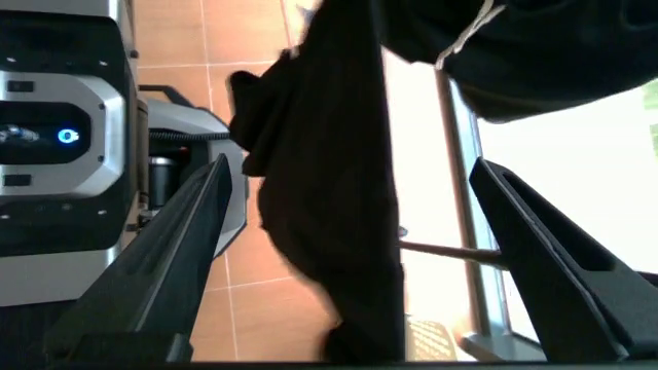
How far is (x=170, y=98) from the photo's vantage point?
982 mm

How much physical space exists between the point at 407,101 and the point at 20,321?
1286 millimetres

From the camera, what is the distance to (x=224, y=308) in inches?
46.53

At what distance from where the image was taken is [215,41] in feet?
3.99

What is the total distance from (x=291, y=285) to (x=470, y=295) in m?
0.76

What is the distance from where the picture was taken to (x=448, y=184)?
1341 millimetres

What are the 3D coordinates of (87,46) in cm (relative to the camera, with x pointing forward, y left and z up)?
(39.0, 27.8, 16.5)

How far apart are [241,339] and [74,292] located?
0.94m

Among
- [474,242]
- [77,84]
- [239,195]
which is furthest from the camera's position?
[474,242]

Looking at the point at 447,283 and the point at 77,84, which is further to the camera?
the point at 447,283

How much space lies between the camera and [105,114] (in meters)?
0.38

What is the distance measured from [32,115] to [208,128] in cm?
58.6

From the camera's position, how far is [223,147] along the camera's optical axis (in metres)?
0.97

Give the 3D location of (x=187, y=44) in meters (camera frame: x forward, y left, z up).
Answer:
(1.197, 0.491, 0.512)

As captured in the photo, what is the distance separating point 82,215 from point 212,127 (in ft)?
2.02

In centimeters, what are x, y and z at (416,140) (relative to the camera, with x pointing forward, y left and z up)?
(133.0, -37.5, 18.4)

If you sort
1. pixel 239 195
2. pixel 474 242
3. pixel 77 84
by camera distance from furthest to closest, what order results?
pixel 474 242 → pixel 239 195 → pixel 77 84

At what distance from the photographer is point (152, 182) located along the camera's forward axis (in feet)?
3.16

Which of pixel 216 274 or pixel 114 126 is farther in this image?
pixel 216 274

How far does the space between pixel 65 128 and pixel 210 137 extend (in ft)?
1.89

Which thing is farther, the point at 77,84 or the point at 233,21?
the point at 233,21

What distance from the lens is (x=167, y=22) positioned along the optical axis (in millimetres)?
1189

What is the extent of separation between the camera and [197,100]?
1188 millimetres
